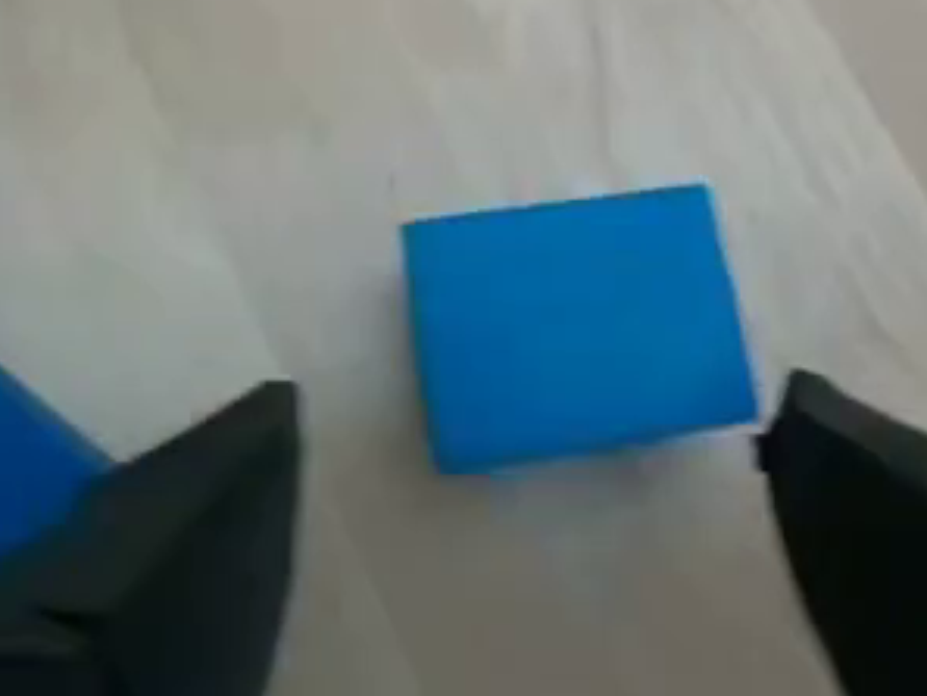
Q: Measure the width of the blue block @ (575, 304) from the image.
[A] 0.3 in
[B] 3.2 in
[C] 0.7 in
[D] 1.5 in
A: [D] 1.5 in
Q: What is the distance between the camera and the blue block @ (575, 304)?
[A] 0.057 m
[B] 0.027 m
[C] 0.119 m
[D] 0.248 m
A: [C] 0.119 m
